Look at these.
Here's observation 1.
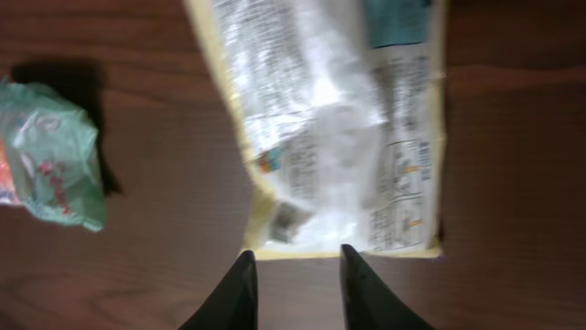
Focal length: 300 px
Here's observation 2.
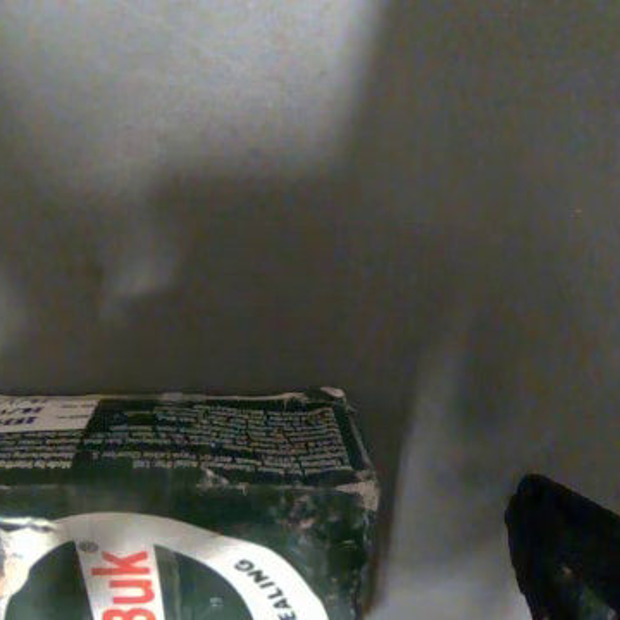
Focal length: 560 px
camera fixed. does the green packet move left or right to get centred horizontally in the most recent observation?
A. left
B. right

B

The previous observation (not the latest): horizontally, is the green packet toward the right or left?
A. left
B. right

A

